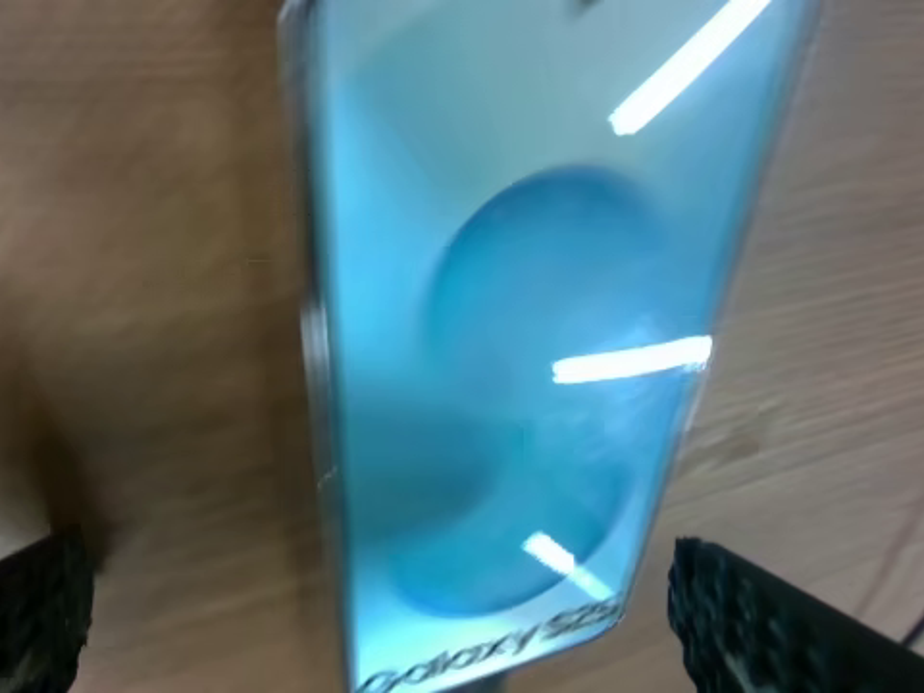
range to the phone located at <536, 133>: 7.9 centimeters
left-right and up-down from the tool axis to the phone located at <536, 133>: right by 1.9 centimeters / up by 6.2 centimeters
